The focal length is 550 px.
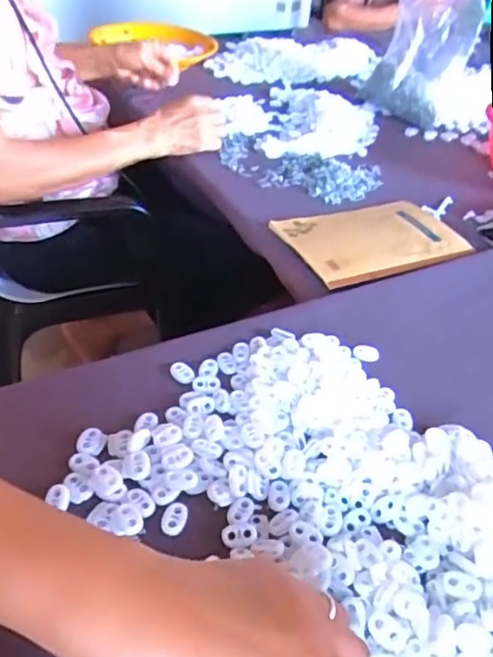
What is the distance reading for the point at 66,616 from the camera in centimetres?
22.2

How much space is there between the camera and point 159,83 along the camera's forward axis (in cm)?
93.9

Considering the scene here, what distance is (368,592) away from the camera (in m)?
0.321

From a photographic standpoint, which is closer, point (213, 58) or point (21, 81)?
point (21, 81)

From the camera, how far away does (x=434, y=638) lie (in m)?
0.302

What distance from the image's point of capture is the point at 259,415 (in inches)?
16.24

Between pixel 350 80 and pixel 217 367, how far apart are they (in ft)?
3.106

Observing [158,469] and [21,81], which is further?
[21,81]

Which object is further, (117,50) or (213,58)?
(213,58)

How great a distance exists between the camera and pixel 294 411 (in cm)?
42.3

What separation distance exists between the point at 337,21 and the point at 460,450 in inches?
60.02

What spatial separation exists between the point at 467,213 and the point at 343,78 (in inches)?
22.64

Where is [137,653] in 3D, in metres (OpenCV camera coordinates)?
(-0.044, 0.131, 0.217)

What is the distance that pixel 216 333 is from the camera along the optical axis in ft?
1.661

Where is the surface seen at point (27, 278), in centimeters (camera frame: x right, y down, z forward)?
(-34.0, -7.8, 85.9)

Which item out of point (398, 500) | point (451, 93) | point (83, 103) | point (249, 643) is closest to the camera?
point (249, 643)

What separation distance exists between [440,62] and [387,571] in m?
0.958

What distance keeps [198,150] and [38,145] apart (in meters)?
0.224

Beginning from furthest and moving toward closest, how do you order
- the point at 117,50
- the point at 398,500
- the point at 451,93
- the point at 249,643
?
the point at 451,93, the point at 117,50, the point at 398,500, the point at 249,643

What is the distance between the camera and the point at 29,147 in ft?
2.218

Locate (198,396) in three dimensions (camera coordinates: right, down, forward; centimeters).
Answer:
(-3.9, 5.5, 43.9)

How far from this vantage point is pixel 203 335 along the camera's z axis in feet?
1.639

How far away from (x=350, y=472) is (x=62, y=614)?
223 mm
